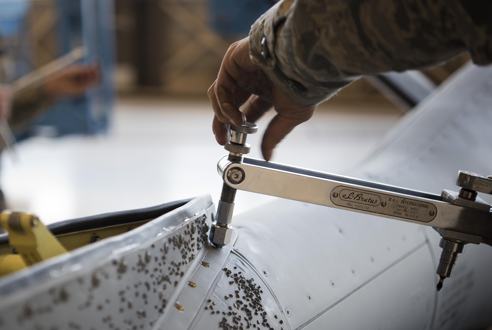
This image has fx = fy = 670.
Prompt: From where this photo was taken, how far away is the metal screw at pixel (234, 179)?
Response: 61.8cm

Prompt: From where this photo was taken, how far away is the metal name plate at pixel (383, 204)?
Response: 62.9cm

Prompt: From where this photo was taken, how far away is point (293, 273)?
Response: 67.6cm

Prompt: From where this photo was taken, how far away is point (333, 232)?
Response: 75.8cm

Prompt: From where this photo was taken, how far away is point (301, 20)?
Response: 56.0cm

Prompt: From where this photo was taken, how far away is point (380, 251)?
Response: 77.8cm

